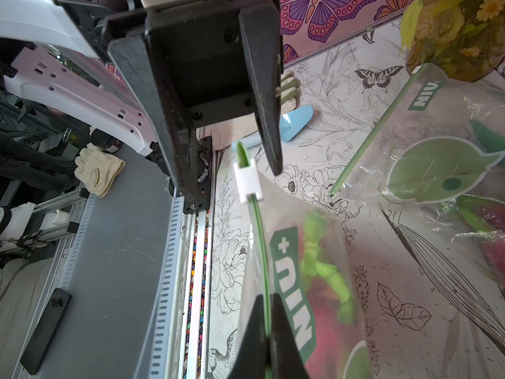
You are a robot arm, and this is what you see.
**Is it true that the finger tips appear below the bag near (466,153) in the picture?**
yes

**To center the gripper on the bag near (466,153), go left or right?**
right

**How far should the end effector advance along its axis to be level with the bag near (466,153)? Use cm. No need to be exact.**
approximately 19 cm

